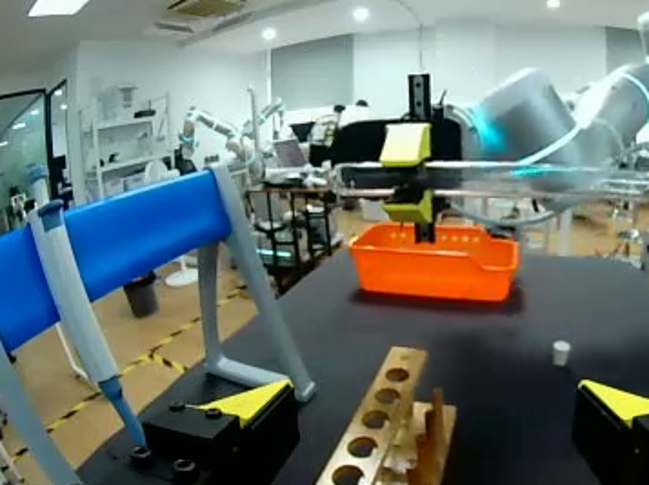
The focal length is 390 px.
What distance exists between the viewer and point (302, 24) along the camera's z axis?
4649mm

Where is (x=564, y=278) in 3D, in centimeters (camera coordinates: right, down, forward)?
(45.7, 7.2, 63.8)

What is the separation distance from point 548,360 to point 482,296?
0.637 ft

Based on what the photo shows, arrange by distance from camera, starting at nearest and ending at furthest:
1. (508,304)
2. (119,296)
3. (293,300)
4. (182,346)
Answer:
(508,304) → (293,300) → (182,346) → (119,296)

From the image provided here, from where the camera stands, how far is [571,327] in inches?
18.88

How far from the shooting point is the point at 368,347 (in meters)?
0.525

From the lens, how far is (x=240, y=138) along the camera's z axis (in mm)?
2871

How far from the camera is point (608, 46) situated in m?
3.624

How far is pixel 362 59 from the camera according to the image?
5349 millimetres

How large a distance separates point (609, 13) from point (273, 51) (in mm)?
5113

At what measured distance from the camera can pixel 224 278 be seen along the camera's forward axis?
2999 millimetres

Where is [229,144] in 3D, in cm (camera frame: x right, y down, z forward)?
(-75.6, -73.6, 286.4)

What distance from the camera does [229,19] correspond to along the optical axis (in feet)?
13.813

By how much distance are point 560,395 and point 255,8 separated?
15.743ft

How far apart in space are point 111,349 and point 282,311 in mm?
1966

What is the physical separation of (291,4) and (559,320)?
177.23 inches

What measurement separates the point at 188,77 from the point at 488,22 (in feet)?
13.732

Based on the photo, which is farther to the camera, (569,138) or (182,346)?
(182,346)

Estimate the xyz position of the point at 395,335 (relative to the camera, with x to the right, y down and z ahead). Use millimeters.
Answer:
(100, 136, 547)

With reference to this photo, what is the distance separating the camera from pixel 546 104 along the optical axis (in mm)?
388

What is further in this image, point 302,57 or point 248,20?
point 302,57

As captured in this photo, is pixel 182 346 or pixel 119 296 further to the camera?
pixel 119 296

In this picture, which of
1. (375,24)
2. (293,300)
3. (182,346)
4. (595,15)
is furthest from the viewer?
(375,24)
